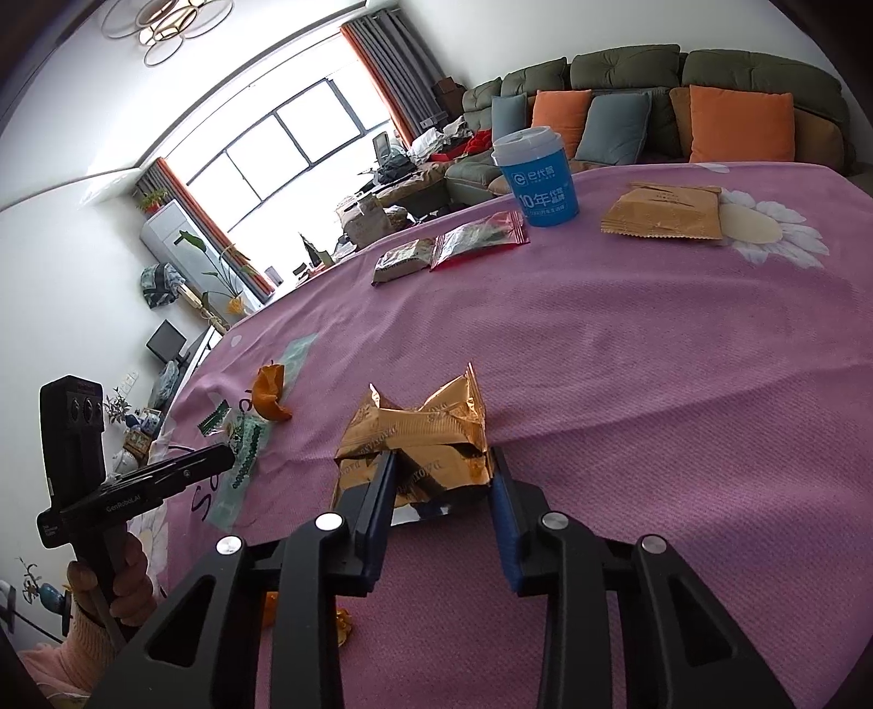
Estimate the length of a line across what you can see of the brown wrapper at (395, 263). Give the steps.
Real size ≈ 5.7 cm
Edge pixels: (374, 271), (434, 249)
Size in the image = √((434 − 374)² + (271 − 249)²) = 64 px
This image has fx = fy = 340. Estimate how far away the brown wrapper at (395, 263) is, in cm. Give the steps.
Depth = focal length × real size ÷ size in the image = 340 × 5.7 ÷ 64 = 30.3 cm
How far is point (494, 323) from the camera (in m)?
0.19
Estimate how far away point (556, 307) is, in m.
0.17
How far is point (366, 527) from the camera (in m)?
0.07
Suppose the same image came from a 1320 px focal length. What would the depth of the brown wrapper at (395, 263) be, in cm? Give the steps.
Depth = focal length × real size ÷ size in the image = 1320 × 5.7 ÷ 64 = 117.6 cm
